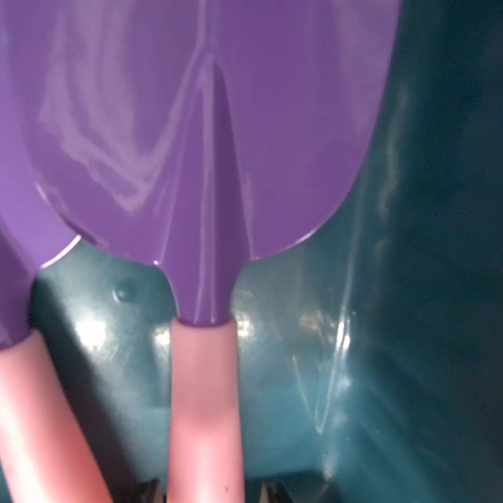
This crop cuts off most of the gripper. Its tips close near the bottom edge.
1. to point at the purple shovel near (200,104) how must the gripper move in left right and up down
0.5 cm left; 9.0 cm up.
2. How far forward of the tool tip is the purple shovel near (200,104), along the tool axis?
1.5 cm.
